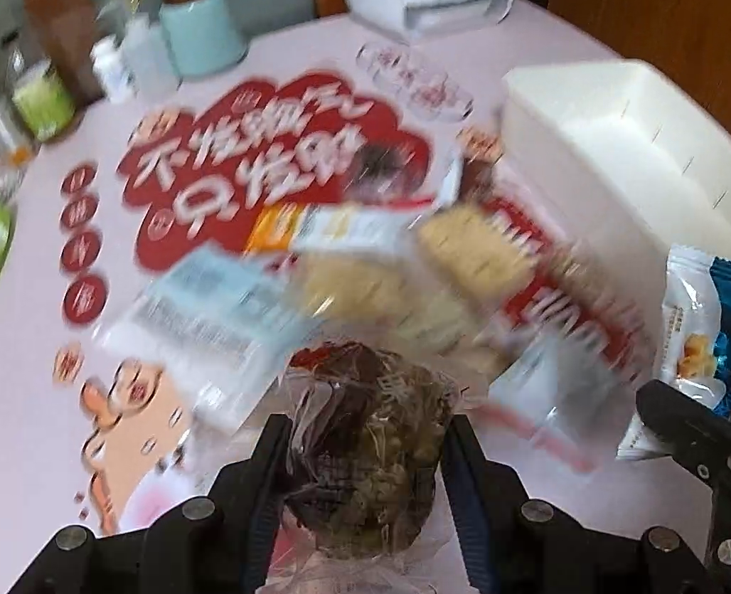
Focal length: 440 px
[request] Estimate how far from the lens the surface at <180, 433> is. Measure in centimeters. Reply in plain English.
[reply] The surface at <180, 433> has a depth from the camera of 30 cm.
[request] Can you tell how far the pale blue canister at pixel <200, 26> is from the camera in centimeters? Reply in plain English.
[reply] The pale blue canister at pixel <200, 26> has a depth from the camera of 49 cm.
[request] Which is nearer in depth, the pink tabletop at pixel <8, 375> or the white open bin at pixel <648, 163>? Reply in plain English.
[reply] Depth-wise, of the pink tabletop at pixel <8, 375> and the white open bin at pixel <648, 163>, the nearer is the pink tabletop.
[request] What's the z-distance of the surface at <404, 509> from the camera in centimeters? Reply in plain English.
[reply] From the lens, the surface at <404, 509> is about 10 cm away.
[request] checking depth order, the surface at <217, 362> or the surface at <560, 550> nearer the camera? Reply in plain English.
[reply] Between the surface at <217, 362> and the surface at <560, 550>, the one more in the foreground is the surface at <560, 550>.
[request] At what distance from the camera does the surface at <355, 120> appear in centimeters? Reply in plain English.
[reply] The depth of the surface at <355, 120> is 48 cm.
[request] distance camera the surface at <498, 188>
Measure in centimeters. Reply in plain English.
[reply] The surface at <498, 188> is at a depth of 42 cm.
